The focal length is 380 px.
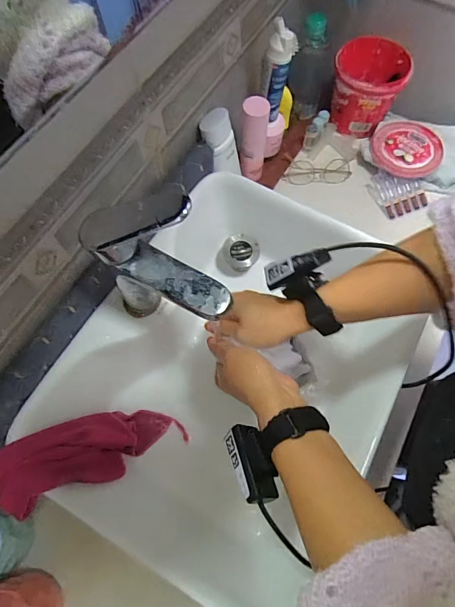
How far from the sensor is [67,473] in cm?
41.2

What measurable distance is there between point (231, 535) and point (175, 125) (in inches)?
20.31

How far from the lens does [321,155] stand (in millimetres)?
737

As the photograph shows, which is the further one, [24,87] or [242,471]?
[24,87]

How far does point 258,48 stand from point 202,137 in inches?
9.10

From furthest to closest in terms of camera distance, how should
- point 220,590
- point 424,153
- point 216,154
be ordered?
point 424,153, point 216,154, point 220,590

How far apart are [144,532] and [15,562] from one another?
161 millimetres

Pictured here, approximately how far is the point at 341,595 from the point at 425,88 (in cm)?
87.2

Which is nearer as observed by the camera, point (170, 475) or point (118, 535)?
point (118, 535)

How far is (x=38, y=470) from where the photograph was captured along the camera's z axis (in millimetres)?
395

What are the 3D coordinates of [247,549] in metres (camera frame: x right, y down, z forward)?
(0.024, 0.286, 0.437)

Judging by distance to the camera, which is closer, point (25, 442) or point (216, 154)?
point (25, 442)

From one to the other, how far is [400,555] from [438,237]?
0.780ft

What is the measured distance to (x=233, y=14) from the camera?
1.619ft

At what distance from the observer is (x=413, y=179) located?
27.09 inches

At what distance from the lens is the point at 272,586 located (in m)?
0.400

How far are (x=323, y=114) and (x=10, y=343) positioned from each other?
0.662 metres

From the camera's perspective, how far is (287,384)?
0.383 meters

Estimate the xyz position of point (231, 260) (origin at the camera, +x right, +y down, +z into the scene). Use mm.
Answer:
(7, -66, 580)

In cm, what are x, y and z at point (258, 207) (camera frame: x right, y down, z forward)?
(4.7, -14.5, 56.8)

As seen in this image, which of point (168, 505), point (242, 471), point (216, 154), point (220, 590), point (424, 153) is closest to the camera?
point (242, 471)

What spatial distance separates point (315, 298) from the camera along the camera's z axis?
0.392m

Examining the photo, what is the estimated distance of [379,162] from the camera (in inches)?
27.29
